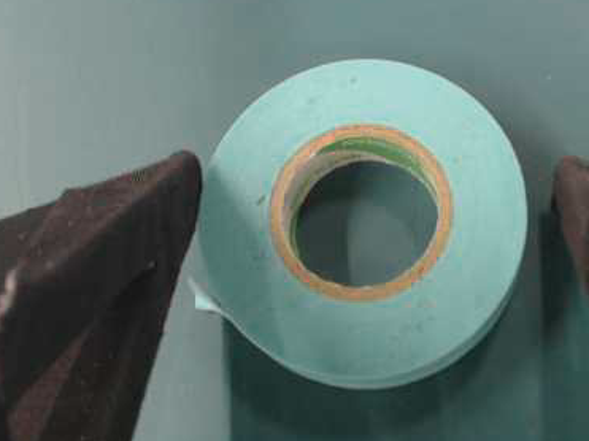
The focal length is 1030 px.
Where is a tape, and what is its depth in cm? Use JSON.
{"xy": [394, 332], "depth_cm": 15.9}
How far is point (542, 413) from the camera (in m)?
0.163
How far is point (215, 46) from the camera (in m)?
0.193
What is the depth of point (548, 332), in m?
0.167
